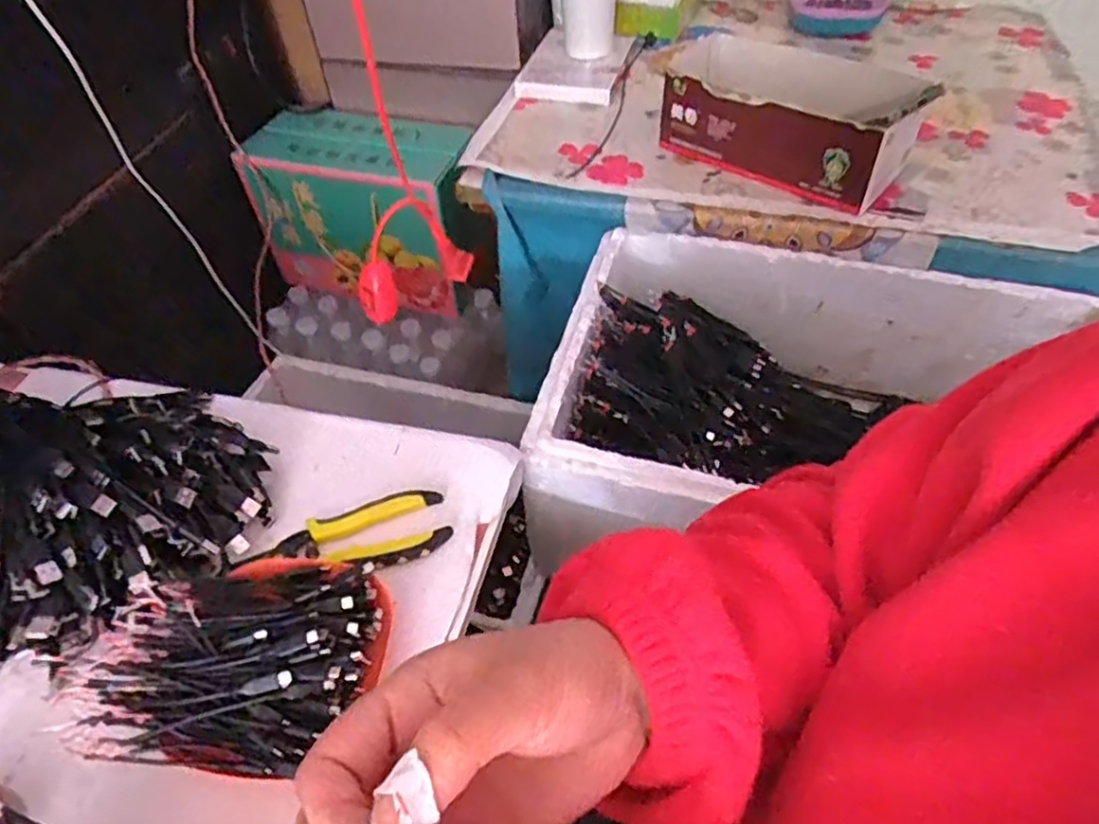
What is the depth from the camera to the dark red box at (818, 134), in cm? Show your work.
Edge pixels: (664, 80), (911, 148)
Physical span parallel to the image plane ≈ 28.4 cm
Span in the image = √((911 − 664)² + (148 − 80)²) = 256 px
Focal length ≈ 710 px
Distance = focal length × physical span ÷ span in the image = 710 × 28.4 ÷ 256 = 78.8 cm
